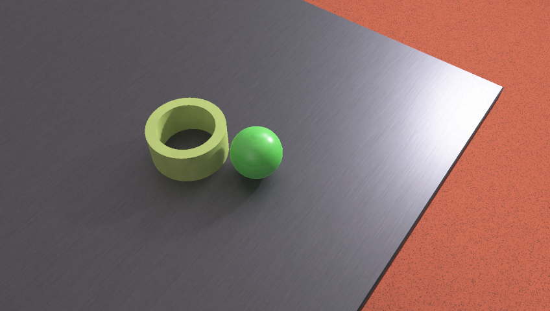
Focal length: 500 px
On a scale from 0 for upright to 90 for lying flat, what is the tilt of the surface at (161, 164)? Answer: About 0 degrees.
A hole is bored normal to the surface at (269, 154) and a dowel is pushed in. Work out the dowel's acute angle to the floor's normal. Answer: About 51 degrees.
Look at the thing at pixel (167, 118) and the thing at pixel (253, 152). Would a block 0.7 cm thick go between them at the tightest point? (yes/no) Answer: Yes.
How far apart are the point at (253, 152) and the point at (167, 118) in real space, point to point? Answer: About 14.1 cm.
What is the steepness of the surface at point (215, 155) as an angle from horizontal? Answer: About 90 degrees.
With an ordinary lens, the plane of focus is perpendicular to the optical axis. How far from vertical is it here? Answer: About 52 degrees.
